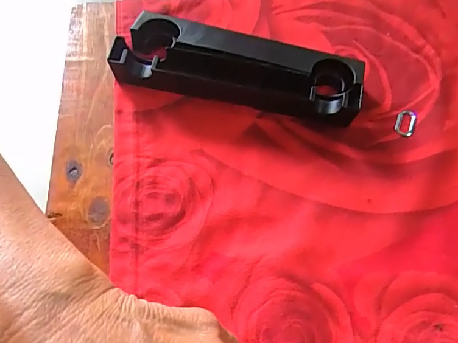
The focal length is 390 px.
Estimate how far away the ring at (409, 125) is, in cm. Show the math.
Opposite edges: (409, 110), (402, 136)
Physical size ≈ 2.3 cm
Size in pixels = √((409 - 402)² + (136 - 110)²) = 27 px
Distance from the camera = focal length × physical size / size in pixels = 390 × 2.3 / 27 = 33.2 cm
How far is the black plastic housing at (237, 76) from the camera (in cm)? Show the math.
Opposite edges: (112, 44), (363, 94)
Physical size ≈ 21.1 cm
Size in pixels = √((363 - 112)² + (94 - 44)²) = 256 px
Distance from the camera = focal length × physical size / size in pixels = 390 × 21.1 / 256 = 32.1 cm
